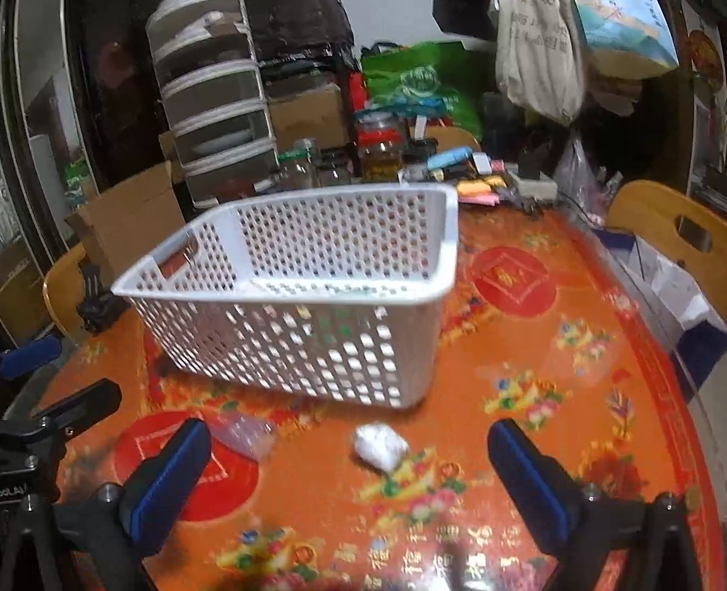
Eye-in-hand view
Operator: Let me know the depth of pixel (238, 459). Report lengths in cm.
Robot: Depth: 23.2 cm.
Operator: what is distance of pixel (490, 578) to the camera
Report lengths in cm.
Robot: Depth: 13.3 cm.
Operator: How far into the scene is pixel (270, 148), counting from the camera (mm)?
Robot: Approximately 691 mm.
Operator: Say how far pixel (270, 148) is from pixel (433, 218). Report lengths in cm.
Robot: My estimate is 52.5 cm.
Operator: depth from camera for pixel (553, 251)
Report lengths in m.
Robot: I'd say 0.434 m.
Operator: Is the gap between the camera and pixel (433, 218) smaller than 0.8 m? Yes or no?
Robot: Yes.
